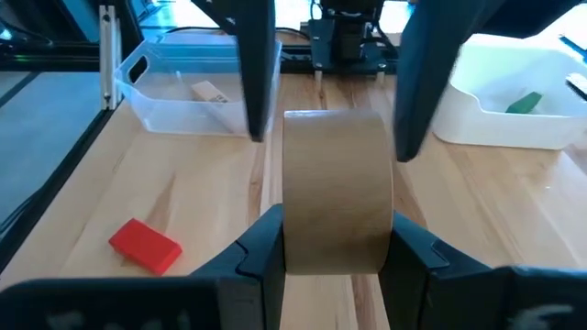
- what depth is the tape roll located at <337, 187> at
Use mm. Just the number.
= 82
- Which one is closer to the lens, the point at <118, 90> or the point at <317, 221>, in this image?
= point at <317, 221>
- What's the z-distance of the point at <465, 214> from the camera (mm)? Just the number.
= 323
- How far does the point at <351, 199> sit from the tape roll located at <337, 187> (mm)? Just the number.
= 5
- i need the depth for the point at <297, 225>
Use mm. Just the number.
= 82
